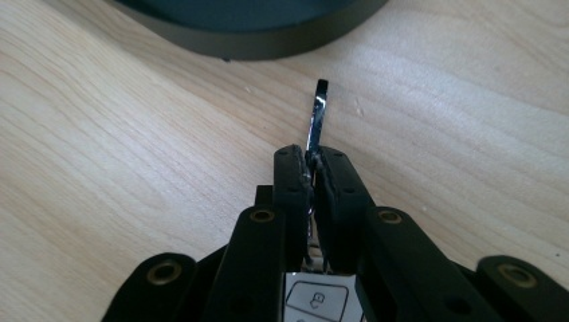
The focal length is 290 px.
Q1. How far into the scene is the key at (316, 117), counting from the camera? Answer in centimetres. Number only.
A1. 11.9

Q2. Figure out whether pixel (514, 142) or pixel (348, 228) is nearer the camera.
A2. pixel (348, 228)

Q3. Depth to the black oval tray at (256, 40), please. Answer in centimetres. Number only.
A3. 9.8

Q4. Pixel (501, 252) — depth? Answer in centimetres. Number only.
A4. 11.7

Q5. Estimate the true distance between the black oval tray at (256, 40) and pixel (286, 39). Answer in centimetres. Number only.
A5. 1.0

